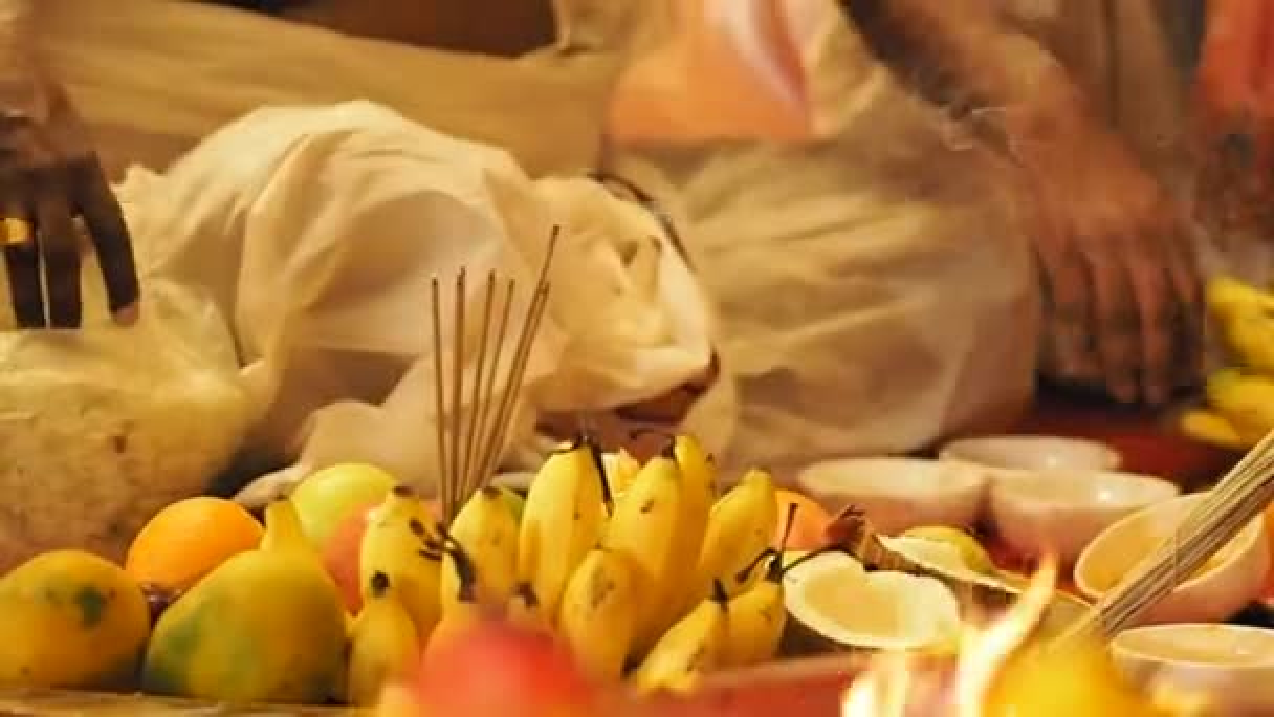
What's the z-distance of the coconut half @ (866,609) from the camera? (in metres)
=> 1.90
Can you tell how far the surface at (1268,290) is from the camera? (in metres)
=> 2.60
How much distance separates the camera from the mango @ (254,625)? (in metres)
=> 1.76
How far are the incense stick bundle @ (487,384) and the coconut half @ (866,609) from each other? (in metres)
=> 0.42
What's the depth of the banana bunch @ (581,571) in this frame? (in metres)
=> 1.74
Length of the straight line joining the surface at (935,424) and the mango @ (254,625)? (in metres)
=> 0.89
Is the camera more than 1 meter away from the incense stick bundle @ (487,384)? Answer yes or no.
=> Yes.
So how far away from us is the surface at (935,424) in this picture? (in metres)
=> 2.53
